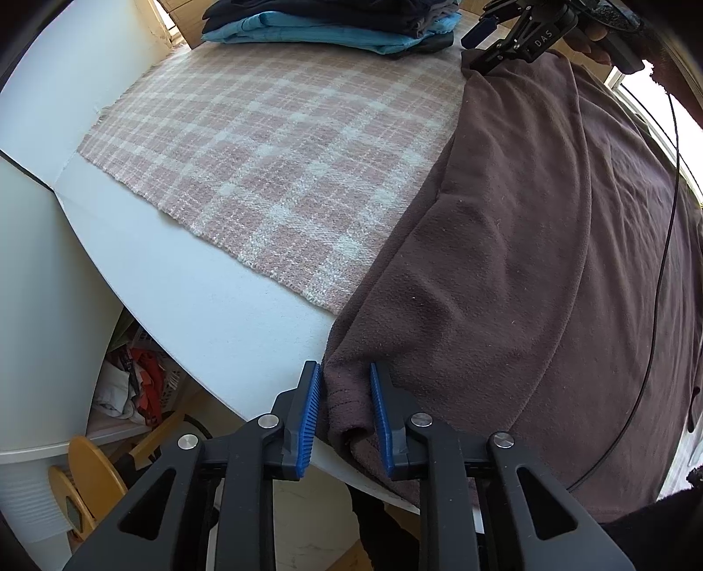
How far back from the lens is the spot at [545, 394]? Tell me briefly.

About 4.5 in.

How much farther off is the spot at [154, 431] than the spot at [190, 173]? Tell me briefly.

That's about 19.7 in.

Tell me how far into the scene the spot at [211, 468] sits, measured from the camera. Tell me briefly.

Estimated at 2.4 in.

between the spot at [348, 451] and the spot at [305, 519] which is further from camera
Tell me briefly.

The farther one is the spot at [305, 519].

